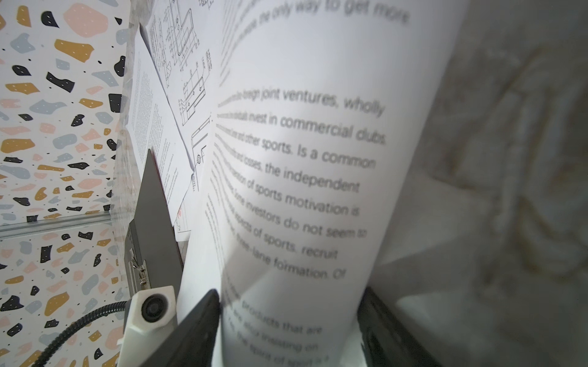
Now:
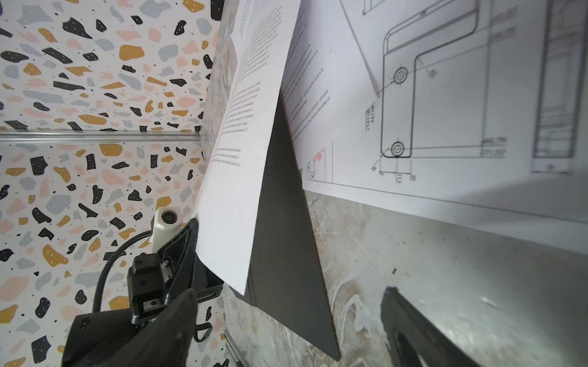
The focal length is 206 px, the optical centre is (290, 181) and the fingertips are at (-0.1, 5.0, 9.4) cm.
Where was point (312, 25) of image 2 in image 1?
[165, 127]
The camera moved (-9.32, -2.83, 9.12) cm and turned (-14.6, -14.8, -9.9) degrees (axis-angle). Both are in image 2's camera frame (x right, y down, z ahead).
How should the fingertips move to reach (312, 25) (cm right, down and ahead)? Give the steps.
In image 1: (165, 127)
Lens distortion: small
Corrected for the turn = (165, 127) rotated by (14.6, 14.8, 9.9) degrees = (235, 58)
Parallax in x = 235 - 312 = -77 px
Pixels from centre = 235 - 290 = -55 px
Depth = (focal length * move right - pixels from centre * move ahead) / parallax = (206 * (-9.32) - (-55) * 9.12) / (-77) = (-1919.92 - (-501.6)) / (-77) = -1418.32 / (-77) = 18.4 cm
Right of the camera ≈ 2.0 cm
Down from the camera ≈ -13.1 cm
Offset = (right, down, depth) - fingertips = (2.0, -13.1, 18.4) - (-0.1, 5.0, 9.4) = (2.1, -18.1, 9.0) cm
Between the fingers? no
